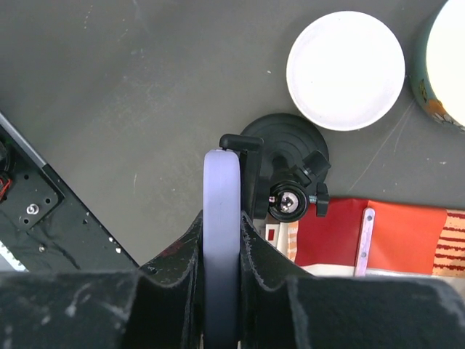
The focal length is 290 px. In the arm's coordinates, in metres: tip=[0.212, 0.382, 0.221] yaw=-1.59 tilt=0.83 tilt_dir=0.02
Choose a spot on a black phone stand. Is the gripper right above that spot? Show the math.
Black phone stand: at (280, 142)
Going straight down, the gripper lands at: (225, 215)
Error right in the picture ≈ 0.053 m
Error up in the picture ≈ 0.053 m
Picture right, in the arm's axes = (cos(yaw), sin(yaw)) = (cos(-1.59), sin(-1.59)) = (-0.019, -1.000)
Picture up, in the arm's axes = (-sin(yaw), cos(yaw)) = (1.000, -0.019)
Move = error right × picture right + error up × picture up = 0.053 × (-0.019, -1.000) + 0.053 × (1.000, -0.019) = (0.052, -0.054) m
New position = tip + move = (0.212, 0.382) + (0.052, -0.054) = (0.264, 0.328) m
Distance to move = √(0.052² + (-0.054)²) = 0.075 m
Lined up (within 0.02 m)? 0.075 ≥ 0.02, so no
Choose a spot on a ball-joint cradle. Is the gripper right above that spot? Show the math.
Ball-joint cradle: at (290, 200)
Going straight down, the gripper lands at: (225, 215)
Error right in the picture ≈ 0.052 m
Error up in the picture ≈ -0.004 m
Picture right, in the arm's axes = (cos(yaw), sin(yaw)) = (cos(-1.59), sin(-1.59)) = (-0.019, -1.000)
Picture up, in the arm's axes = (-sin(yaw), cos(yaw)) = (1.000, -0.019)
Move = error right × picture right + error up × picture up = 0.052 × (-0.019, -1.000) + (-0.004) × (1.000, -0.019) = (-0.005, -0.052) m
New position = tip + move = (0.212, 0.382) + (-0.005, -0.052) = (0.207, 0.330) m
Distance to move = √((-0.005)² + (-0.052)²) = 0.052 m
Lined up (within 0.02 m)? 0.052 ≥ 0.02, so no
